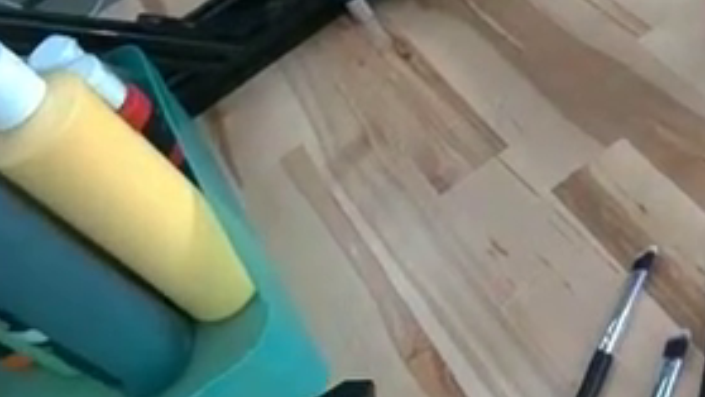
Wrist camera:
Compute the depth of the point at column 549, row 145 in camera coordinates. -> Approximately 40.5cm
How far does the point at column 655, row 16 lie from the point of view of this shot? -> Approximately 42.4cm
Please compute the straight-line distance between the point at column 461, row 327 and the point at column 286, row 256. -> Approximately 11.7cm
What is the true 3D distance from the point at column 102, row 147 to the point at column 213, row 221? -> Approximately 6.5cm
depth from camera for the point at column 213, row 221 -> Approximately 40.6cm
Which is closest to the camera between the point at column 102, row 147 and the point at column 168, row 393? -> The point at column 102, row 147
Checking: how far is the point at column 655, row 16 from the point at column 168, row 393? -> Approximately 31.9cm
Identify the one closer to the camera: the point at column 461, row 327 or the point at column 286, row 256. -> The point at column 461, row 327
